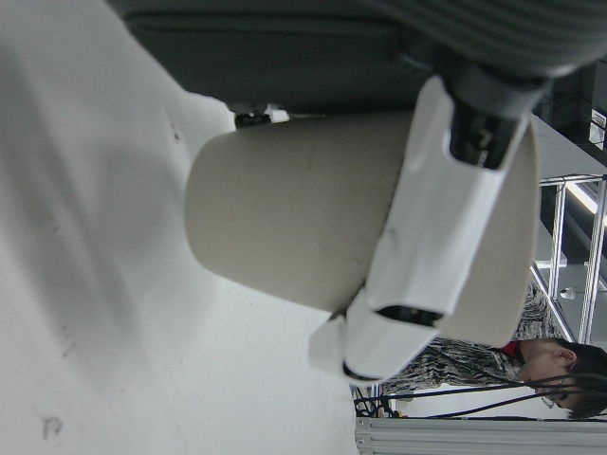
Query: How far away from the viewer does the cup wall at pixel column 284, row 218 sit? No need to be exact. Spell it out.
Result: Eleven centimetres
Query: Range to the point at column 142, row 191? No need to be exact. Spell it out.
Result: Twenty centimetres
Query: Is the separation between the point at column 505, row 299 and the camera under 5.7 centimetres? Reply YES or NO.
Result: NO
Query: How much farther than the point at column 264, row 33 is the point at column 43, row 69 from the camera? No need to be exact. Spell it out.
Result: Seven centimetres
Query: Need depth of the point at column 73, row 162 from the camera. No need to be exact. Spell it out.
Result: Sixteen centimetres
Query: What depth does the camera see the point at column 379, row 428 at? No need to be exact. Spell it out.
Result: Sixty-eight centimetres
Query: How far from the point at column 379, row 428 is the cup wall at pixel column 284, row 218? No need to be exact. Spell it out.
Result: Sixty-six centimetres
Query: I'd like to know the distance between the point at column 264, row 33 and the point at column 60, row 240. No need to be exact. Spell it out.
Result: Eleven centimetres
